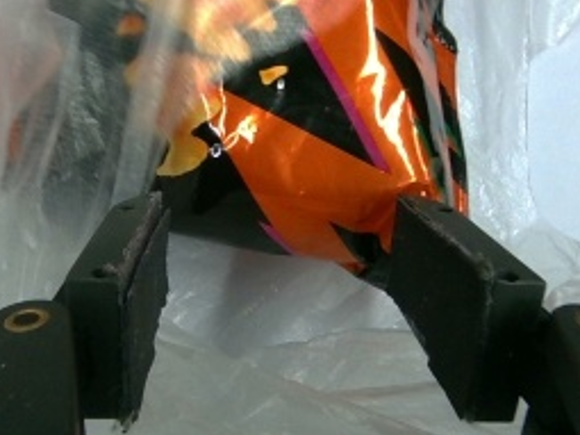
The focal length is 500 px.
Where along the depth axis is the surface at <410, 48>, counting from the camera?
3.9 inches
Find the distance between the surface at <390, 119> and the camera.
3.7 inches
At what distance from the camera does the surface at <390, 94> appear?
3.7 inches
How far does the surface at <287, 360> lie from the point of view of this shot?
6.0 inches
